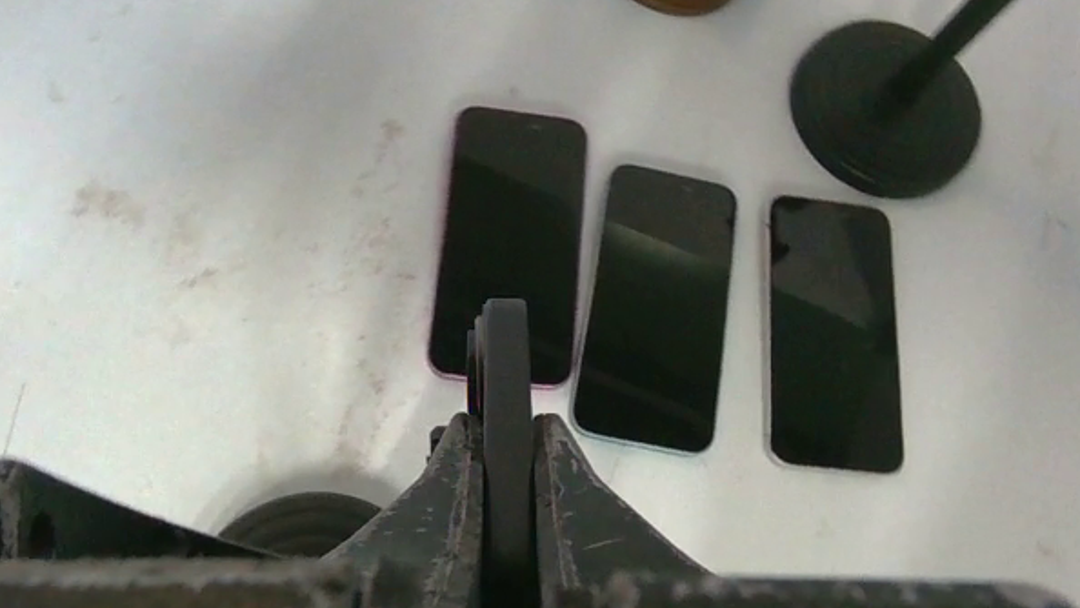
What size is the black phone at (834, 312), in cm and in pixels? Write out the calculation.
True size ≈ 14.3 cm
Edge pixels: (834, 202), (836, 466)
Size in the image = √((836 - 834)² + (466 - 202)²) = 264 px
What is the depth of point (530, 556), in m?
0.106
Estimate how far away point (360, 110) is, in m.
0.412
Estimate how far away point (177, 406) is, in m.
0.354
